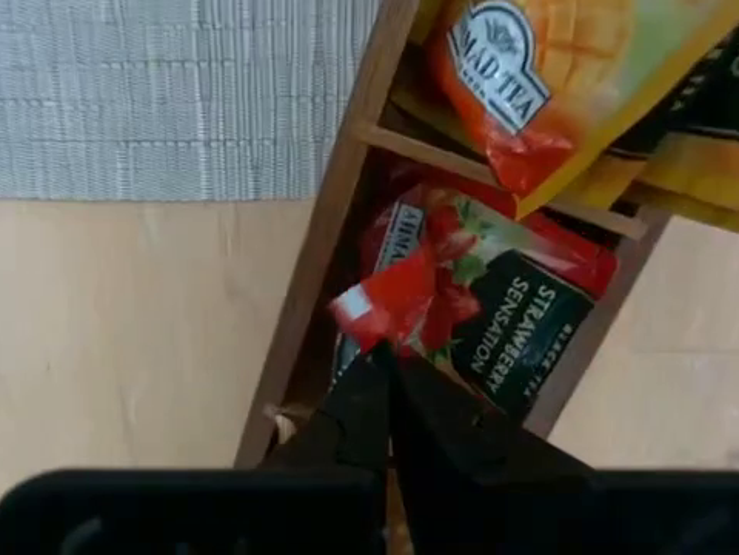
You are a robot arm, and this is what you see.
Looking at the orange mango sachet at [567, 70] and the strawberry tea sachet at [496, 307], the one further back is the strawberry tea sachet.
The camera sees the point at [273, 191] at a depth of 16.3 centimetres.
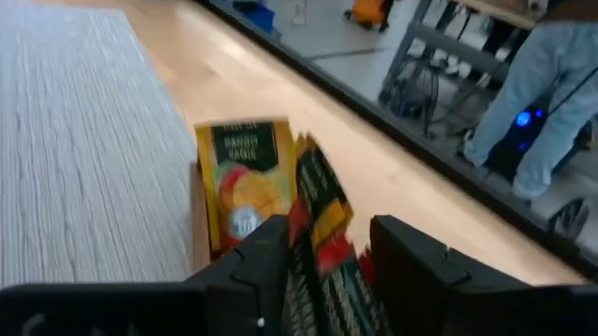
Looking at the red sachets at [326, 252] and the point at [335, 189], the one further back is the point at [335, 189].
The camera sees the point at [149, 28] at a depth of 43.0 centimetres.
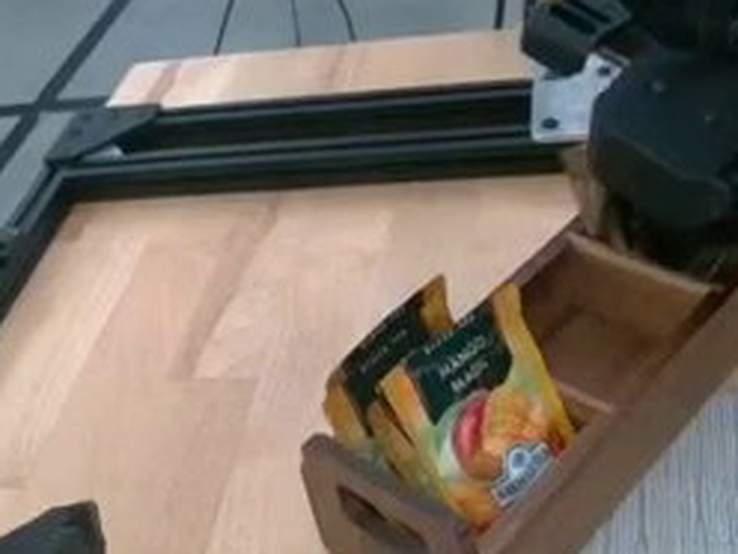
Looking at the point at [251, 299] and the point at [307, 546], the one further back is the point at [251, 299].
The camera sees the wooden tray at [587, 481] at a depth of 33.5 centimetres.
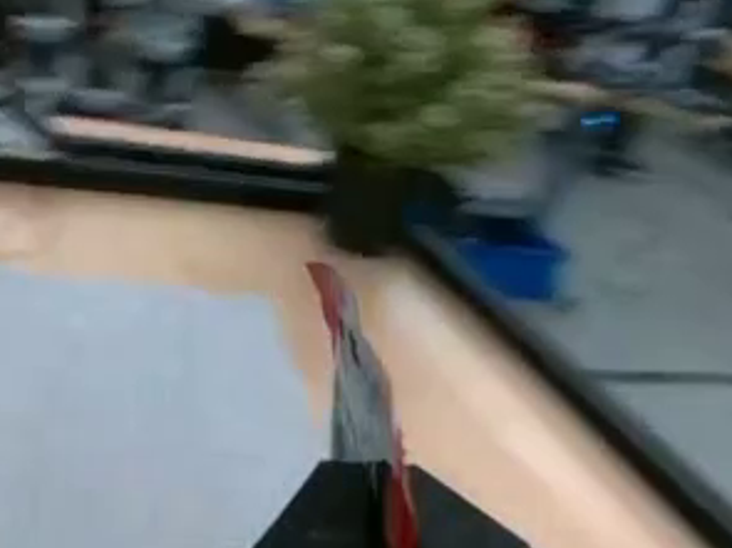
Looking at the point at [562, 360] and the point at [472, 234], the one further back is the point at [472, 234].
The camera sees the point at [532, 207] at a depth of 317.1 centimetres.
